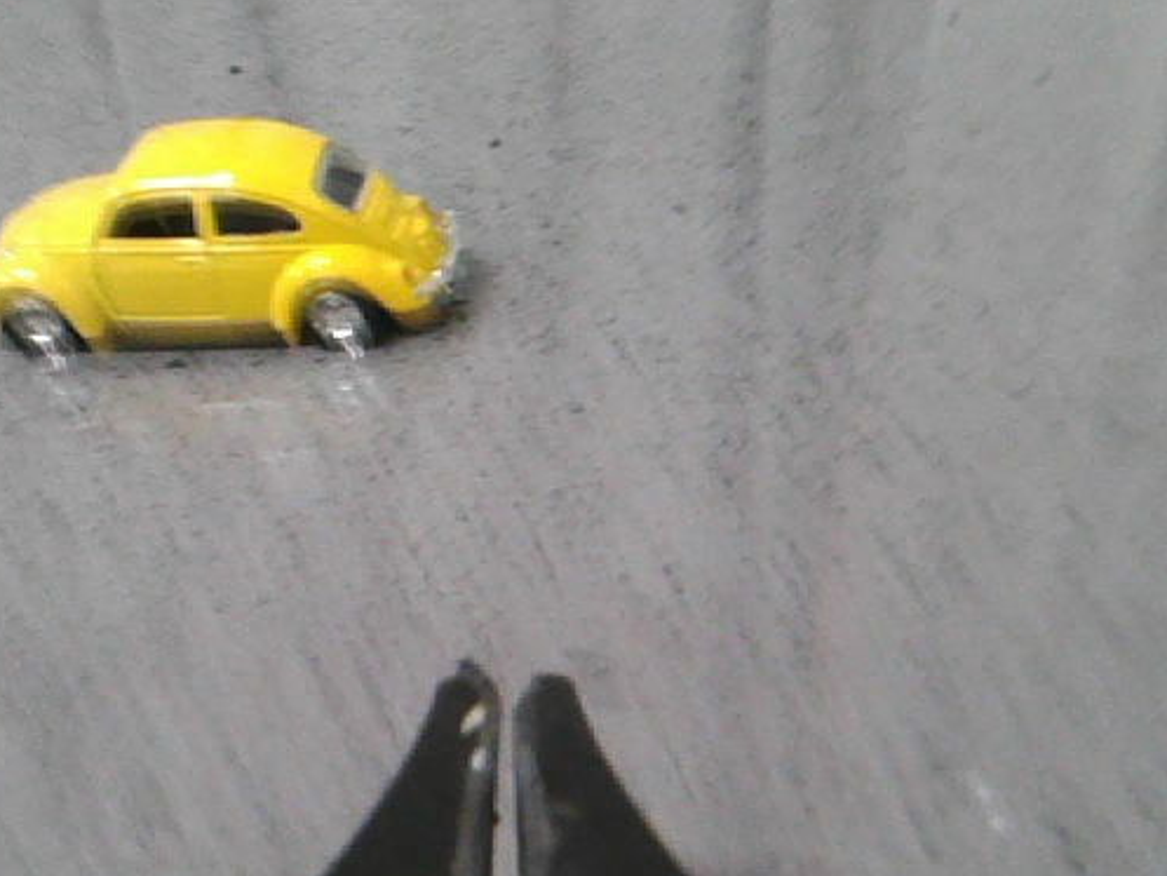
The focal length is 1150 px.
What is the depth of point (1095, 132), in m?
0.334
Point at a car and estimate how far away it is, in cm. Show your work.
Location: (235, 228)
Endpoints: (212, 120), (214, 344)
Size in the image = sqrt((214 - 212)**2 + (344 - 120)**2) = 224 px
Real size ~ 5.2 cm
Distance from the camera = focal length * real size / size in the image = 1150 * 5.2 / 224 = 26.7 cm
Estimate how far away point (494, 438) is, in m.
0.240
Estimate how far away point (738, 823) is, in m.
0.160
